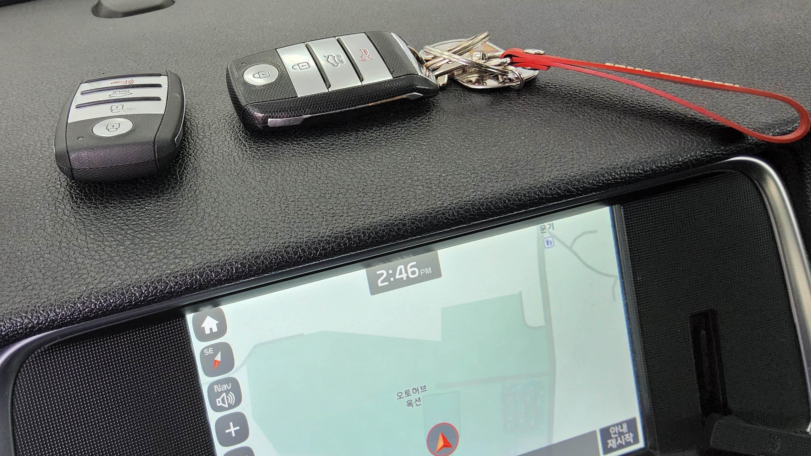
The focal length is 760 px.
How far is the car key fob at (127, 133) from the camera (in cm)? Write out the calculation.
Edge pixels: (55, 130), (183, 130)
Real size parallel to the image plane ≈ 4.7 cm
Apparent size = 183 - 55 = 128 px
Depth = focal length · real size / apparent size = 760 · 4.7 / 128 = 27.9 cm
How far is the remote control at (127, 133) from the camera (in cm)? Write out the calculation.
Edge pixels: (56, 129), (183, 129)
Real size parallel to the image plane ≈ 4.7 cm
Apparent size = 183 - 56 = 127 px
Depth = focal length · real size / apparent size = 760 · 4.7 / 127 = 28.1 cm
